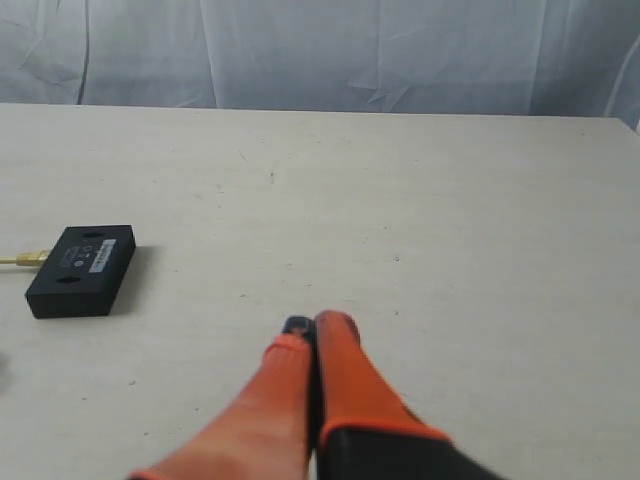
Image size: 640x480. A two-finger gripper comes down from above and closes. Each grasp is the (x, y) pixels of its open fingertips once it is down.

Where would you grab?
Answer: [[23, 292], [140, 282]]

